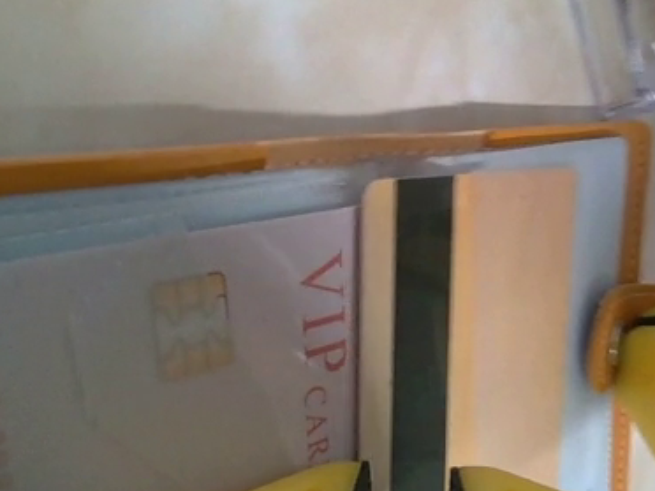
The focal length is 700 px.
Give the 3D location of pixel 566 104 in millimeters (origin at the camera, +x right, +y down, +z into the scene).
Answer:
(48, -28, 135)

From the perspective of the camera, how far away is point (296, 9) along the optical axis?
0.094 m

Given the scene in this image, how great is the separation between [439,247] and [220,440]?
0.042 m

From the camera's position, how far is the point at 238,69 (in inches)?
3.55

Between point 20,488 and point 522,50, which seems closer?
point 20,488

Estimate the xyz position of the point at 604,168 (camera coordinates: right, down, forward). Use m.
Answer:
(0.056, -0.016, 0.135)

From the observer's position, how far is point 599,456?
0.155 metres

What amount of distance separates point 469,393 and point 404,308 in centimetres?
2.3

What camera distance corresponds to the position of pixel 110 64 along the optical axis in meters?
0.080

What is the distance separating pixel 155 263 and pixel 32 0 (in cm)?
3.0

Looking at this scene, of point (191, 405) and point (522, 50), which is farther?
point (522, 50)

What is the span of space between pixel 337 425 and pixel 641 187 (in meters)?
0.094

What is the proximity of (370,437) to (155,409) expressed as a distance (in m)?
0.034

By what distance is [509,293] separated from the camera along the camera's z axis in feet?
0.386

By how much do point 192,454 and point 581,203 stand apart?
0.283ft

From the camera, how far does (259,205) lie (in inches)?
3.45

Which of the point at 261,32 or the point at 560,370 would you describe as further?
the point at 560,370

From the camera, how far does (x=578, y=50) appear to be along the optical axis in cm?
13.5

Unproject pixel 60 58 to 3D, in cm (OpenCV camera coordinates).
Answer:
(-2.8, -2.0, 7.7)

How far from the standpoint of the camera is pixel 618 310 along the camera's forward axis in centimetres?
14.0

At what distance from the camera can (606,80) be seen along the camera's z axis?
0.140 metres
